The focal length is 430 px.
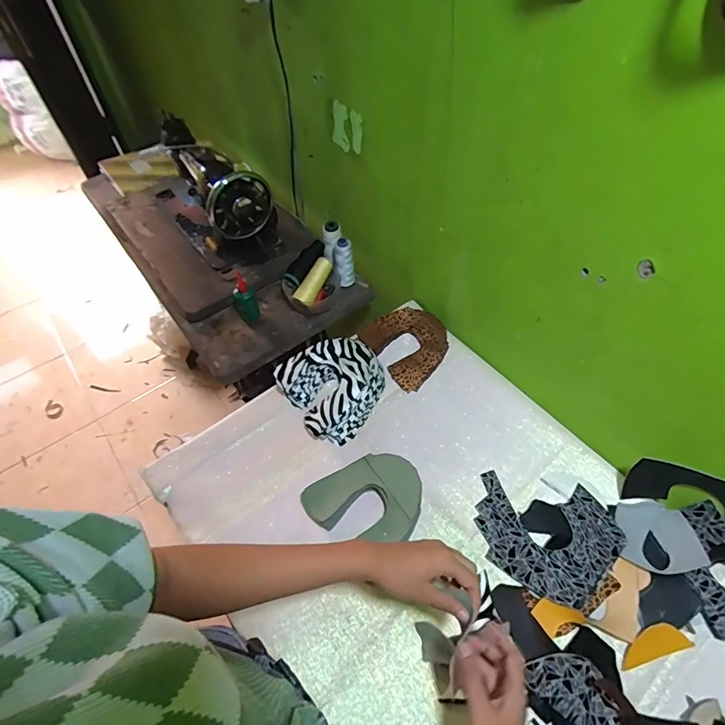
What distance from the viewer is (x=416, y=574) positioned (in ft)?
1.488

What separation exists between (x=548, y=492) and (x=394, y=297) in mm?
554

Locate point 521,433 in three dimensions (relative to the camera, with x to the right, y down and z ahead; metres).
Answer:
(0.277, 0.124, 0.751)

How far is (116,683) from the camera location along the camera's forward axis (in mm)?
198

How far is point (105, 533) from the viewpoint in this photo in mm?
322

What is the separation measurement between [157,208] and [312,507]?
900mm

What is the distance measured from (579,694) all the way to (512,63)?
0.744m

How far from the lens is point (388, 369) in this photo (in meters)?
0.832

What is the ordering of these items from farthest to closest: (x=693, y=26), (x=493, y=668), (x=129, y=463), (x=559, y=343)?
(x=129, y=463) → (x=559, y=343) → (x=493, y=668) → (x=693, y=26)

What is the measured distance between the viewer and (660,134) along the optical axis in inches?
16.66

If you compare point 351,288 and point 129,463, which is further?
point 129,463

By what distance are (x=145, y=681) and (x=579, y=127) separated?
61.0cm

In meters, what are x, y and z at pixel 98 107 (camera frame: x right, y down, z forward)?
(-1.236, -1.196, 2.020)

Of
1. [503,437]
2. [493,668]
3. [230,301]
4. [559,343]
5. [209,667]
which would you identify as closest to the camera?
[209,667]

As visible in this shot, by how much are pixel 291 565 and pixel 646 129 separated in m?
0.563

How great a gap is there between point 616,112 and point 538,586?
0.590m

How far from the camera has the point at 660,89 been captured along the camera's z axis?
0.400m

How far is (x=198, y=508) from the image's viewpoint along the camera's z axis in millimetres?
688

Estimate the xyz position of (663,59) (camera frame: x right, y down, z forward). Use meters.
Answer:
(0.268, -0.269, 0.383)

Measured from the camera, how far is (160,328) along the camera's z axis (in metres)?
1.628

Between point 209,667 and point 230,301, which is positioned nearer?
point 209,667

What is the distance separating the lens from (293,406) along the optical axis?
781 millimetres

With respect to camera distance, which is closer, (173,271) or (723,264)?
(723,264)
